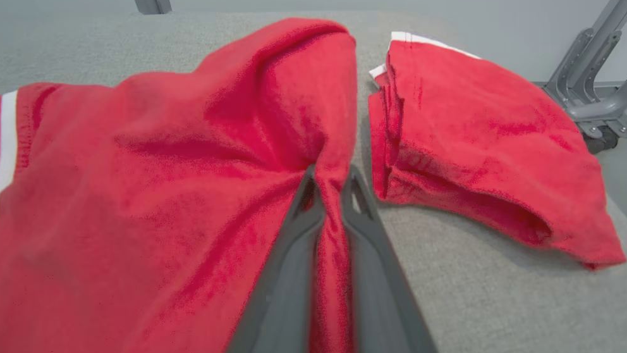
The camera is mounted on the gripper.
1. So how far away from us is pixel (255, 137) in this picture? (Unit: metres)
0.139 m.
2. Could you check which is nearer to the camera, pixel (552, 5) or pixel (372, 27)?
Pixel (372, 27).
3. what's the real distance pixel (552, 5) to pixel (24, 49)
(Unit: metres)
0.982 m.
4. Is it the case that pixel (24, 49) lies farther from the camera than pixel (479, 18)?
No.
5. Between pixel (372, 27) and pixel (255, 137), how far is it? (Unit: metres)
0.242 m.
